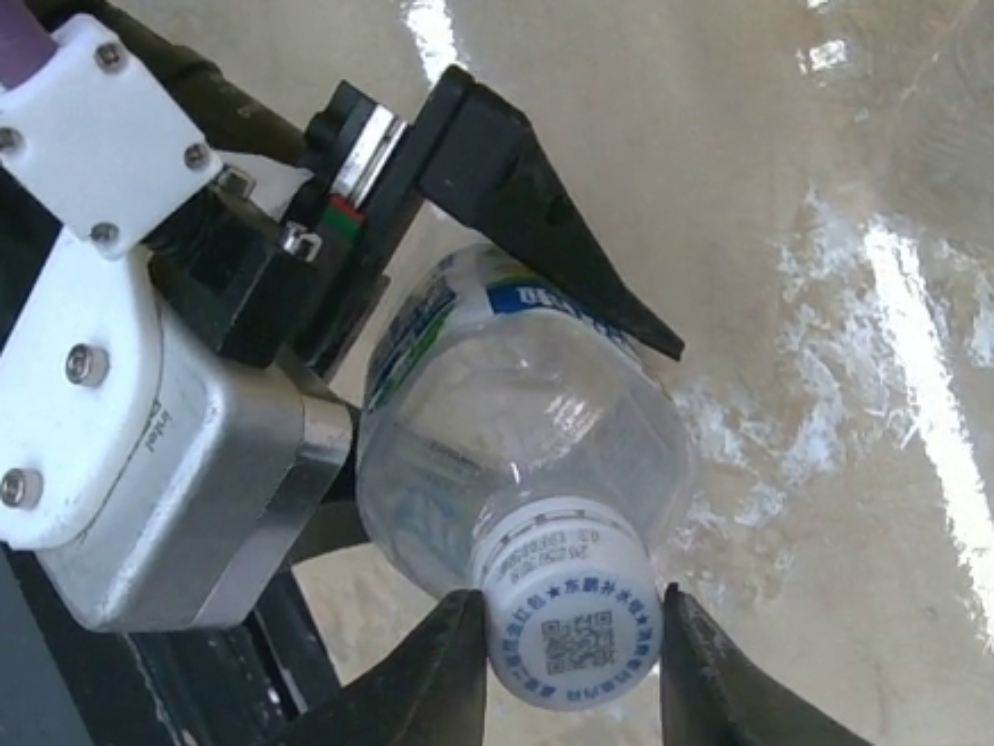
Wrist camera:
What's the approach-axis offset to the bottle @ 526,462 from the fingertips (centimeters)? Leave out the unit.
3.5
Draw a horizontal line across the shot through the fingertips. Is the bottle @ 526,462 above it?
yes
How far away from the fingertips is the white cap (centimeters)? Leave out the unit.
1.7
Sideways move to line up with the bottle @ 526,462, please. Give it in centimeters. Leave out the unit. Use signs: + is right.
-0.9
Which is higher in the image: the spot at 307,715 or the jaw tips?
the jaw tips
